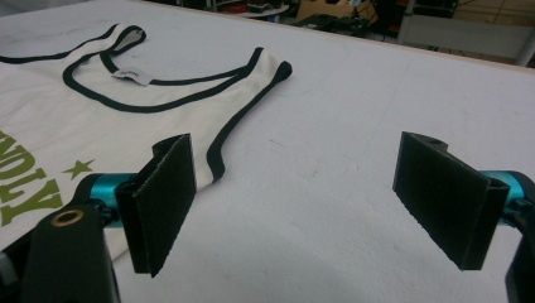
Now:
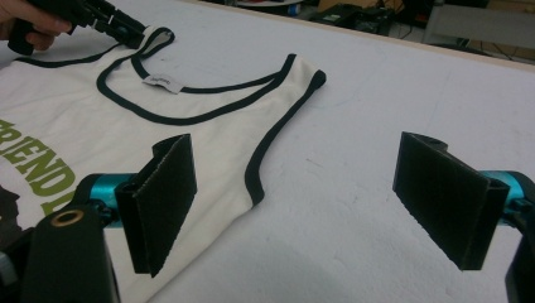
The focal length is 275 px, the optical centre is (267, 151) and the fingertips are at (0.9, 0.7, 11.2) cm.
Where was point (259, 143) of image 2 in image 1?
[223, 126]
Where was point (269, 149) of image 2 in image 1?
[232, 131]
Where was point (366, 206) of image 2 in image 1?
[324, 178]
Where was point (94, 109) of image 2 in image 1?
[58, 100]
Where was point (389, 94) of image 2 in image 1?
[351, 83]
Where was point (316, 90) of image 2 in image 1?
[282, 81]
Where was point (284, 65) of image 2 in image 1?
[251, 58]
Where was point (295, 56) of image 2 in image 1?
[262, 49]
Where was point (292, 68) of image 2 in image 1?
[259, 61]
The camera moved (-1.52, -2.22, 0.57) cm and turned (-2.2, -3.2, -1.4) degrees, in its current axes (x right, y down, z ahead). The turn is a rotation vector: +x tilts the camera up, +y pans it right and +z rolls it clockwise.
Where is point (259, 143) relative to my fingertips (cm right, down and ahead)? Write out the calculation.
Match in image 1: (223, 126)
Lens distortion: small
With the camera's turn undone = (223, 126) rotated by (2.2, 3.2, 1.4) degrees = (239, 115)
Parallax in y = 115 - 143 = -28 px
Pixels from centre = 115 - 151 = -36 px
Depth = (focal length * move down - pixels from centre * move ahead) / parallax = (275 * (-2.22) - (-36) * 0.57) / (-28) = (-610.5 - (-20.52)) / (-28) = -589.98 / (-28) = 21.1 cm
Right of the camera = (x - centre x) * depth / focal length = (259 - 267) * 21.1 / 275 = -0.6 cm
Down from the camera = (y - centre y) * depth / focal length = (143 - 151) * 21.1 / 275 = -0.6 cm
Offset = (right, down, depth) - fingertips = (-0.6, -0.6, 21.1) - (0.9, 0.7, 11.2) = (-1.5, -1.3, 9.9) cm
Is that point where the fingertips would close? no
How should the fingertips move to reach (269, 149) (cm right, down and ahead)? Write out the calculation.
Match in image 1: (232, 131)
Lens distortion: small
With the camera's turn undone = (232, 131) rotated by (2.2, 3.2, 1.4) degrees = (248, 120)
Parallax in y = 120 - 149 = -29 px
Pixels from centre = 120 - 151 = -31 px
Depth = (focal length * move down - pixels from centre * move ahead) / parallax = (275 * (-2.22) - (-31) * 0.57) / (-29) = (-610.5 - (-17.67)) / (-29) = -592.83 / (-29) = 20.4 cm
Right of the camera = (x - centre x) * depth / focal length = (269 - 267) * 20.4 / 275 = 0.1 cm
Down from the camera = (y - centre y) * depth / focal length = (149 - 151) * 20.4 / 275 = -0.1 cm
Offset = (right, down, depth) - fingertips = (0.1, -0.1, 20.4) - (0.9, 0.7, 11.2) = (-0.8, -0.8, 9.2) cm
Is that point where the fingertips would close? no
